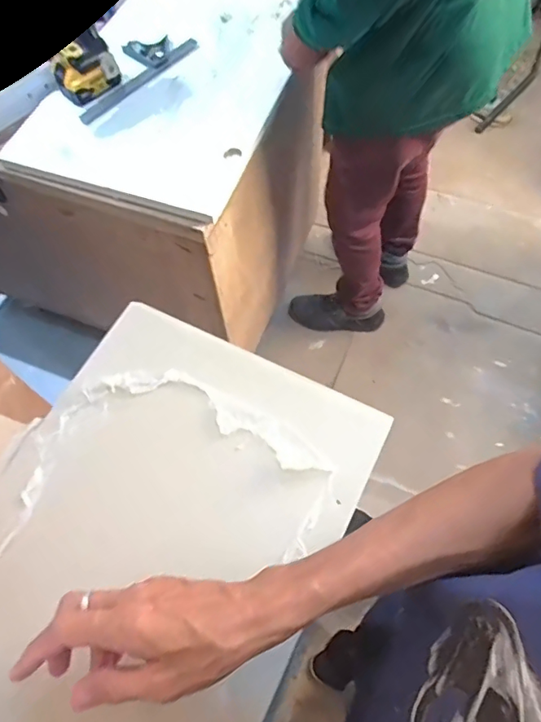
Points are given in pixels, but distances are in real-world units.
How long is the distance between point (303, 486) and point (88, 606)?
0.675 ft

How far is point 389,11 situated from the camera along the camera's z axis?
680 mm

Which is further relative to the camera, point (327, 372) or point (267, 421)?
point (327, 372)

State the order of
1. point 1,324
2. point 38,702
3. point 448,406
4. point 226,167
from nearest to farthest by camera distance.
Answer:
point 38,702
point 226,167
point 448,406
point 1,324

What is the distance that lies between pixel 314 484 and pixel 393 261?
1.324m

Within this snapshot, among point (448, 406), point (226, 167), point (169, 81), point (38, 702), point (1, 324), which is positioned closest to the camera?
point (38, 702)

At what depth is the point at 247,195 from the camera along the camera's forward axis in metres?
1.046

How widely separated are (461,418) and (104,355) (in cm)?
130.2

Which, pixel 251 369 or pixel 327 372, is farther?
pixel 327 372

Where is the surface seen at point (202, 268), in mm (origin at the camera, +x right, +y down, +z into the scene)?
(-137, -186, 1016)

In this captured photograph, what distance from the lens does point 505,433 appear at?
60.63 inches

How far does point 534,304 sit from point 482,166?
23.83 inches

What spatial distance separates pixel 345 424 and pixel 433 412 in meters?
1.178

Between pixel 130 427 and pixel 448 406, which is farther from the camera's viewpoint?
pixel 448 406

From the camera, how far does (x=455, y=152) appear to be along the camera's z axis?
77.37 inches

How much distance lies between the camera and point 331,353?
173.3 cm

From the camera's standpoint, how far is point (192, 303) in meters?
1.181

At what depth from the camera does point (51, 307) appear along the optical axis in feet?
5.531

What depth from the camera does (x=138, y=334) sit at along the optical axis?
1.781 ft

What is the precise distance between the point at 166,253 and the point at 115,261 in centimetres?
19.8

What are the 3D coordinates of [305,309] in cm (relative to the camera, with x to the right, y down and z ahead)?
(11.5, -17.3, 168.5)

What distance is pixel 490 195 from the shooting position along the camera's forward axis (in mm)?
1932

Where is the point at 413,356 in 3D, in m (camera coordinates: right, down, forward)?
(0.478, -0.015, 1.688)
